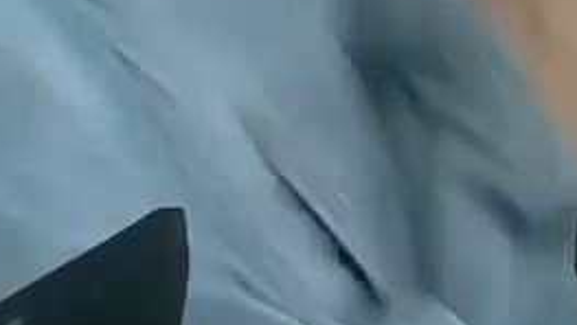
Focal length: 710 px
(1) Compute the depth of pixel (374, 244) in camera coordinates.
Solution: Depth: 9.3 in.
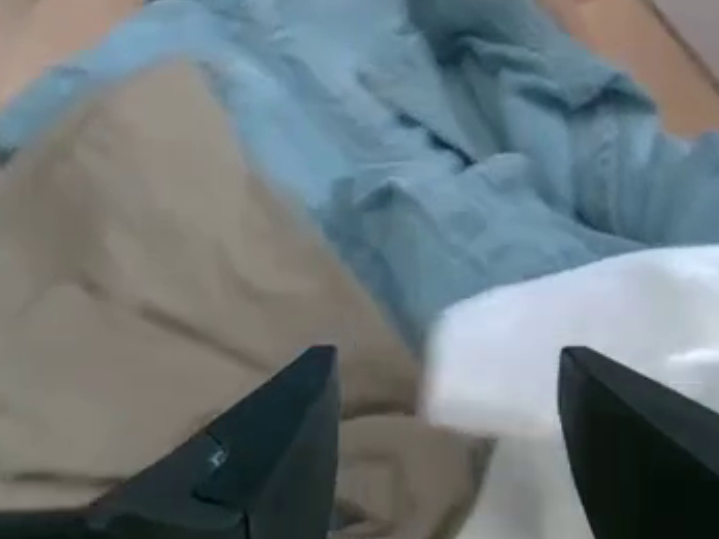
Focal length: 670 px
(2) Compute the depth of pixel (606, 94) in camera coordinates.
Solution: Depth: 12.5 in.
